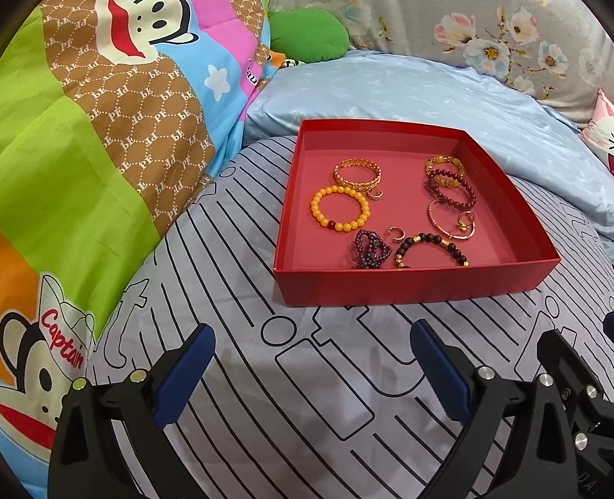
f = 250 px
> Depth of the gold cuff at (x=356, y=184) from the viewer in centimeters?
25.8
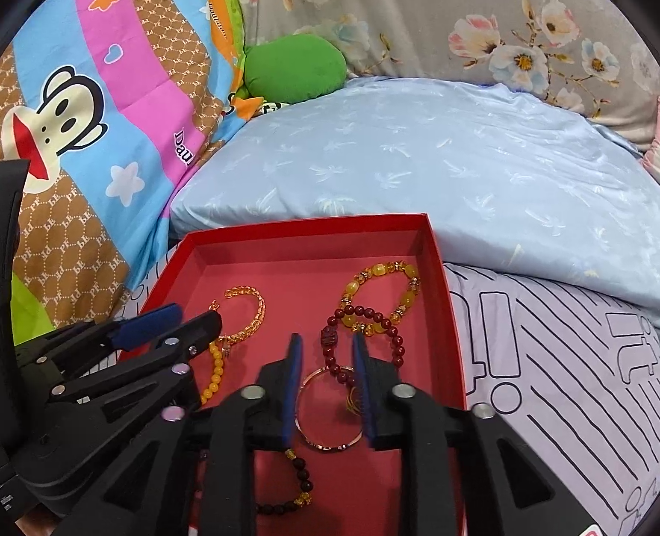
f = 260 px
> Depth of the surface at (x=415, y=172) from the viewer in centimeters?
28.7
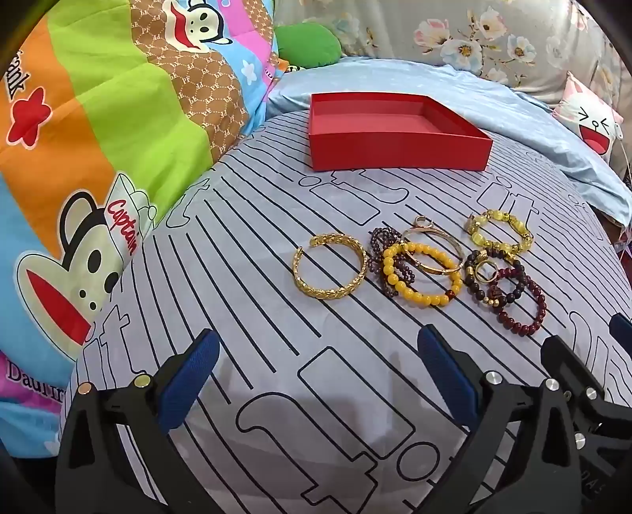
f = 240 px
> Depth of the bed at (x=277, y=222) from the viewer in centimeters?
22.6
